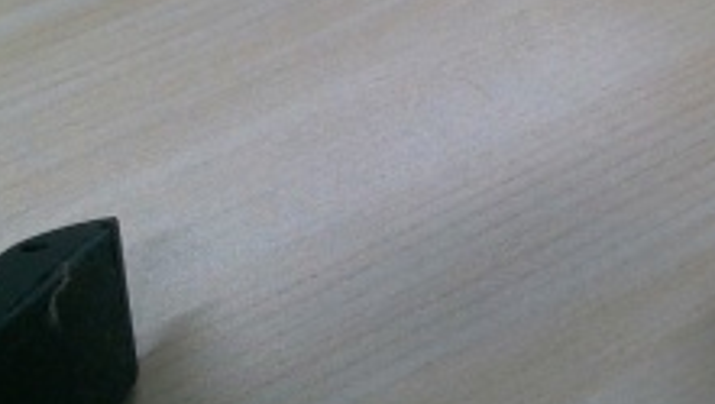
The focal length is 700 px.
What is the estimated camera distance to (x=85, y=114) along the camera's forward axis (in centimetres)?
12.9

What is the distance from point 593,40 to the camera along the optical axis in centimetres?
12.7

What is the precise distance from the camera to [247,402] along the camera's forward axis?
105mm

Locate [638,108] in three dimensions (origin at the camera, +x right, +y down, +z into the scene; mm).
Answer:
(49, -16, 120)

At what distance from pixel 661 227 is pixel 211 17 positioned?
0.089 metres

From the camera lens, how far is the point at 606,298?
0.348ft

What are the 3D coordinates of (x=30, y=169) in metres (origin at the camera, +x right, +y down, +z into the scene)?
(-0.056, -0.006, 0.125)

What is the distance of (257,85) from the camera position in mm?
129

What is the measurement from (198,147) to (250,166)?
0.40 inches

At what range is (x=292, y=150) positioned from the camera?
122mm

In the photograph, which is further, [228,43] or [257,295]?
[228,43]

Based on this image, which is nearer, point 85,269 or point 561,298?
point 85,269

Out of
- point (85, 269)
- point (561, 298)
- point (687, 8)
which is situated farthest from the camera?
point (687, 8)

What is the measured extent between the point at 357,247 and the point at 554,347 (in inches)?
1.36

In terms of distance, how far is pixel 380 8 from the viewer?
0.439 feet

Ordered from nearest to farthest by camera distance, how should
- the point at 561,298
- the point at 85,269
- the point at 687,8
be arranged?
the point at 85,269, the point at 561,298, the point at 687,8

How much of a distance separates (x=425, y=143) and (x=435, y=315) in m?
0.030

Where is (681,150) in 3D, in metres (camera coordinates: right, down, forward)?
(0.055, -0.009, 0.115)

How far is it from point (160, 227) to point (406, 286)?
4.2 cm

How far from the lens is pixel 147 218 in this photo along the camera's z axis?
0.120m

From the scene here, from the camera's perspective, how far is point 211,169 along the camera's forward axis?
0.401 feet

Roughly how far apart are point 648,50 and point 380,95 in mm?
50

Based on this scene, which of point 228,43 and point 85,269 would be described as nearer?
point 85,269
